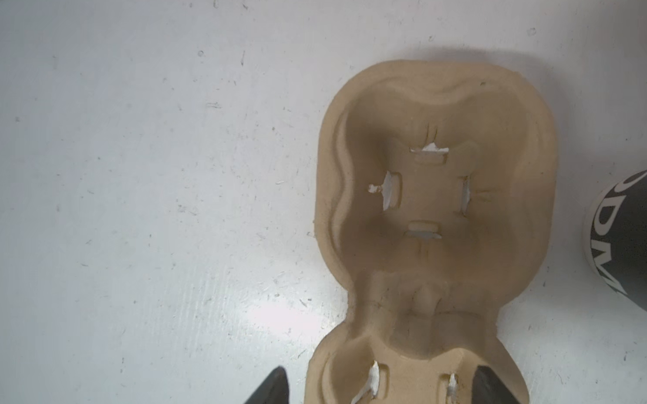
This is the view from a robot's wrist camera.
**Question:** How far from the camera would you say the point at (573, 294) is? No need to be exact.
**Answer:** Its depth is about 138 mm.

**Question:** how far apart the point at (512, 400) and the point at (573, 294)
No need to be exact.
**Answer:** Just about 114 mm.

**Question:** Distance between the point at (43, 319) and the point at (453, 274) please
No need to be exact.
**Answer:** My estimate is 292 mm.

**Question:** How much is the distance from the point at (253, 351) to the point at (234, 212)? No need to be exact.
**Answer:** 85 mm or so.

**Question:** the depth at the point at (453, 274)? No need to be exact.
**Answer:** Roughly 127 mm from the viewpoint.

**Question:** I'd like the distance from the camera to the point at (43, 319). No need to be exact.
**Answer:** Somewhere near 246 mm.

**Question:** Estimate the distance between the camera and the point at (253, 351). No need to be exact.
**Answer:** Depth: 195 mm.

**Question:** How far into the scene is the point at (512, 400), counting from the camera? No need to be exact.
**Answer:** The camera is 65 mm from the point at (512, 400).

